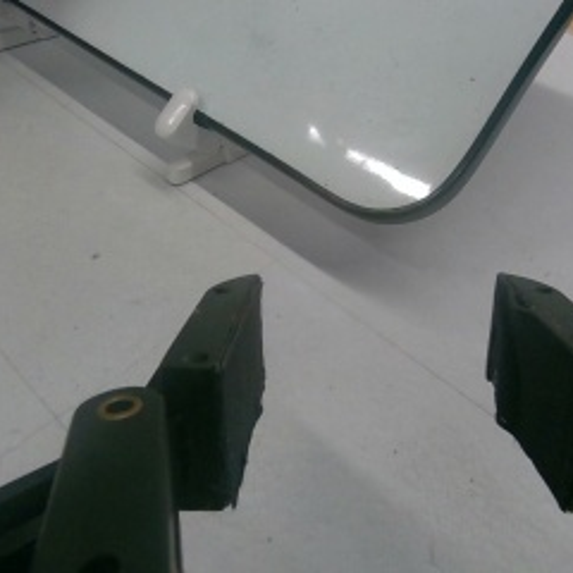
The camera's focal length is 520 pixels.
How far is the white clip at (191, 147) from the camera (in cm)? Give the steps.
Actual size ~ 3.2 cm
Edges: (162, 113), (208, 168)
Size in the image = sqrt((208 - 162)**2 + (168 - 113)**2) = 72 px
Distance from the camera = focal length * actual size / size in the image = 520 * 3.2 / 72 = 23.1 cm
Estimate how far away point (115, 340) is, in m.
0.176
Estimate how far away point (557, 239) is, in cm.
22.2
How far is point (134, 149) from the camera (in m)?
0.245
